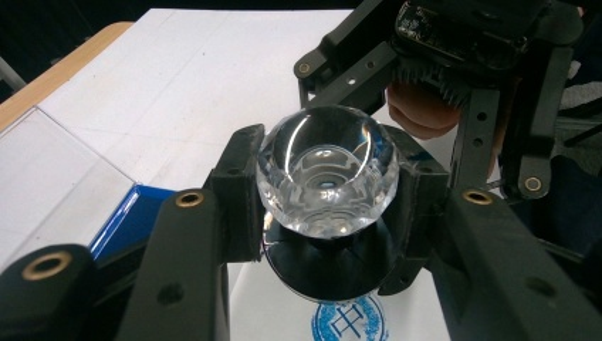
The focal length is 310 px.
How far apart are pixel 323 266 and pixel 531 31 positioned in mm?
117

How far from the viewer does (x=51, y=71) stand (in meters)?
0.451

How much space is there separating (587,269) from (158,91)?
15.23 inches

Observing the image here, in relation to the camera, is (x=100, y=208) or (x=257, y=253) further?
(x=100, y=208)

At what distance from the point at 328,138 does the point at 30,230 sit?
0.922ft

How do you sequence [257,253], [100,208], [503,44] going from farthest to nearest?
[100,208] → [503,44] → [257,253]

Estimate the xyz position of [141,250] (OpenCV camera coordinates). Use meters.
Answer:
(-0.038, 0.019, 0.073)

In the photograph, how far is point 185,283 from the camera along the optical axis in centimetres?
5.3

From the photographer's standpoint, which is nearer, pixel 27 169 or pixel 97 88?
pixel 27 169

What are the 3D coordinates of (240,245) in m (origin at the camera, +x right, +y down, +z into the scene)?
(-0.017, 0.021, 0.086)

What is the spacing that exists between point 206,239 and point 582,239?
0.965 ft

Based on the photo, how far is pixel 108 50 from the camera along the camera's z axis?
0.439 m

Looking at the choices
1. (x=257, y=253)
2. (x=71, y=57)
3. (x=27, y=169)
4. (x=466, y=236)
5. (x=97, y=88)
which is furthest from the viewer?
(x=71, y=57)

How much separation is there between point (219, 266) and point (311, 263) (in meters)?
0.058

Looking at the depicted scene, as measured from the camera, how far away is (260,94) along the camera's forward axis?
33.2 centimetres

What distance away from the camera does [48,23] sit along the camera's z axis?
1.735 meters

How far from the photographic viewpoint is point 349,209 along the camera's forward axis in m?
0.085

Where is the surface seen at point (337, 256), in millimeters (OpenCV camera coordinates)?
(13, 31, 111)

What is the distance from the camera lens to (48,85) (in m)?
0.423

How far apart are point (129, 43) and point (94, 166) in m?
0.245

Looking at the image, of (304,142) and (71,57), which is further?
(71,57)

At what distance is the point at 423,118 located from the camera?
178 mm

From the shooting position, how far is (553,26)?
112 millimetres
